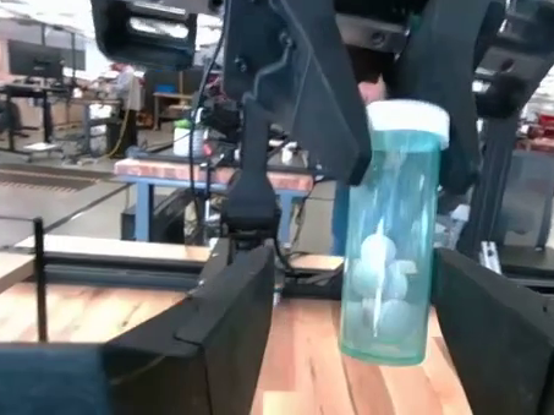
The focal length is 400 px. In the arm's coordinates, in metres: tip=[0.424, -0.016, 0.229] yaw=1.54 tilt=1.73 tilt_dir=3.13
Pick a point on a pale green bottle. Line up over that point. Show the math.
Pale green bottle: pixel (389, 250)
Where the gripper would land: (360, 267)
Error right in the image ≈ 0.006 m
Error up in the image ≈ -0.010 m (measured in the arm's xy plane; from this camera angle, the point appears above the landing spot)
Image right, in the arm's axes = (cos(yaw), sin(yaw)) = (cos(1.54), sin(1.54)) = (0.031, 1.000)
Image up, in the arm's axes = (-sin(yaw), cos(yaw)) = (-1.000, 0.031)
Move = error right · image right + error up · image up = 0.006 · (0.031, 1.000) + (-0.010) · (-1.000, 0.031) = (0.010, 0.006) m
Goal = tip + move = (0.424, -0.016) + (0.010, 0.006) = (0.434, -0.010) m
Distance to move = √(0.010² + 0.006²) = 0.012 m
Lined up to begin with (within 0.02 m)? 0.012 < 0.02, so yes
